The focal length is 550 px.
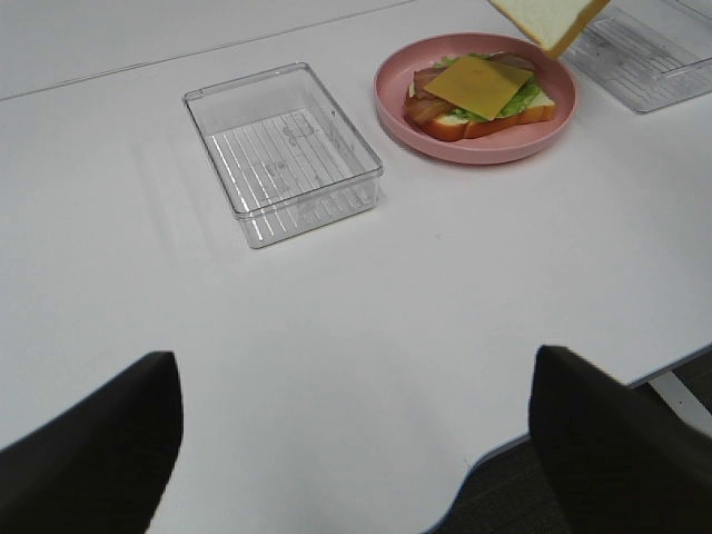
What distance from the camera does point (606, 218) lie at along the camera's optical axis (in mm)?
488

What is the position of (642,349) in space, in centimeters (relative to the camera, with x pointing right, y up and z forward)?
(21.0, -7.8, 40.2)

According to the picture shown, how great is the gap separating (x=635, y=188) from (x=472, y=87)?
183mm

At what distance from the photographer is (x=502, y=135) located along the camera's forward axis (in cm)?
55.7

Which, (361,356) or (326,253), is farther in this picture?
(326,253)

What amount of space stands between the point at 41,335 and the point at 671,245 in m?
0.513

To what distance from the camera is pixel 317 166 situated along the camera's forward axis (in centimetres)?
54.3

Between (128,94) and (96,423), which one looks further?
(128,94)

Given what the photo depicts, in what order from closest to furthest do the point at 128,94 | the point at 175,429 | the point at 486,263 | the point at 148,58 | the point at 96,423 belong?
the point at 96,423, the point at 175,429, the point at 486,263, the point at 128,94, the point at 148,58

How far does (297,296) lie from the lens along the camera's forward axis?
1.449ft

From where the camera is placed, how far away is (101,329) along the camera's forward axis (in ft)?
1.398

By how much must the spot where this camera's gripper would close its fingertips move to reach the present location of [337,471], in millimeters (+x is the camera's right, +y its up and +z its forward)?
(-10, -114, 231)

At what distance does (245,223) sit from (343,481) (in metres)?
0.212

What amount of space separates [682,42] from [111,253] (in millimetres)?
672

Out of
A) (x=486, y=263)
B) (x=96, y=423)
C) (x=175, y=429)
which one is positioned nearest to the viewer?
(x=96, y=423)

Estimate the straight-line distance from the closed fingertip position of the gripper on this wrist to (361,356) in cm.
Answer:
28.8

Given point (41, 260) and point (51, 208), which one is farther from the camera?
point (51, 208)

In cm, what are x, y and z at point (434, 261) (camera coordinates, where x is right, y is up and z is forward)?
(6.8, -1.6, 46.1)

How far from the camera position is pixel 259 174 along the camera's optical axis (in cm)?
53.9

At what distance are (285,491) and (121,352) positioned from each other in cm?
16.5

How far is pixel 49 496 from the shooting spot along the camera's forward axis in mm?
71

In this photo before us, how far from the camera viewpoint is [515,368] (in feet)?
1.294

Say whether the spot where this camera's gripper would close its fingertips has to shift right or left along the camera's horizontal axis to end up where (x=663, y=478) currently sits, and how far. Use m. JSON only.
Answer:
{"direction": "right", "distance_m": 0.042}

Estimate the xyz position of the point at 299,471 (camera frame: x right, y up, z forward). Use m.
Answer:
(-0.034, -0.146, 0.352)

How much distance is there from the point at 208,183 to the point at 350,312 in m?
0.206

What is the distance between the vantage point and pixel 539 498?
1050mm

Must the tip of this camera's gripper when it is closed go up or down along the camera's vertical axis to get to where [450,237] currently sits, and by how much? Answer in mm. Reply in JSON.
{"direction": "up", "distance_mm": 36}
